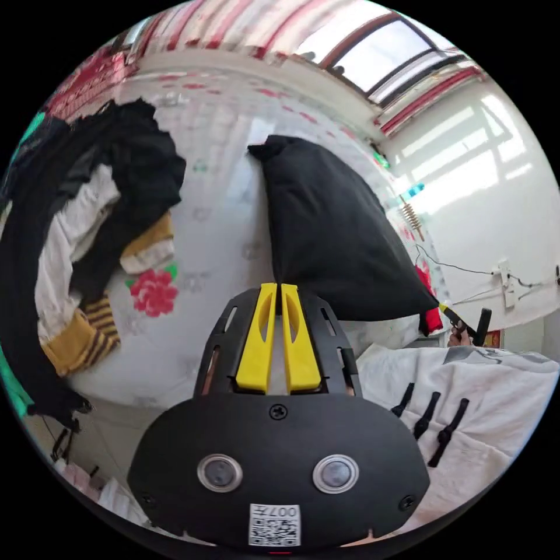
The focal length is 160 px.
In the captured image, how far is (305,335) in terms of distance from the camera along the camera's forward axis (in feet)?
0.265

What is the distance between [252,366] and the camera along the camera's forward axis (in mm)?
66

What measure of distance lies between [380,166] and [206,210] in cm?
144.5

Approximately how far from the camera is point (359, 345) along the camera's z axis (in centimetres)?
34.9

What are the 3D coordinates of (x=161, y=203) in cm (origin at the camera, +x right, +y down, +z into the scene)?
(-17.0, -11.5, 18.0)

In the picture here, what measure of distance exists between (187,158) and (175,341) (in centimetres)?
37.8

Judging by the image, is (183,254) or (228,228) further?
(228,228)

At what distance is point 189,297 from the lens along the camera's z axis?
21.7 centimetres

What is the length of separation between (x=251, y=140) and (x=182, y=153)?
221 mm

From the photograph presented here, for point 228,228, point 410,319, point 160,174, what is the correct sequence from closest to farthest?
point 160,174, point 228,228, point 410,319

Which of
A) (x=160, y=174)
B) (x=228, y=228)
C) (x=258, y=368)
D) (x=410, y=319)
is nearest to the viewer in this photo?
(x=258, y=368)

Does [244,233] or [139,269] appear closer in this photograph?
[139,269]

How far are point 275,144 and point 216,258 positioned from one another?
34.8cm

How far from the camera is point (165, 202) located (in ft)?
0.607

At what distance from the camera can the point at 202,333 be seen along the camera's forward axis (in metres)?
0.212

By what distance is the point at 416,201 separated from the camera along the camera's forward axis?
94.4 cm

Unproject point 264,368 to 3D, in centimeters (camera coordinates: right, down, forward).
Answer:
(-0.7, 3.6, 6.5)

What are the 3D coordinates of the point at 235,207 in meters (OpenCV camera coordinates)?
(-0.089, -0.148, 0.290)

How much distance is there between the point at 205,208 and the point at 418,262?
1.037 meters

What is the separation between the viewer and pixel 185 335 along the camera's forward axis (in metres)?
0.201

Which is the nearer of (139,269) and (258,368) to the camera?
(258,368)

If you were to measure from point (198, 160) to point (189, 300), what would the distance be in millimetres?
319

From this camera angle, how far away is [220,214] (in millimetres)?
272
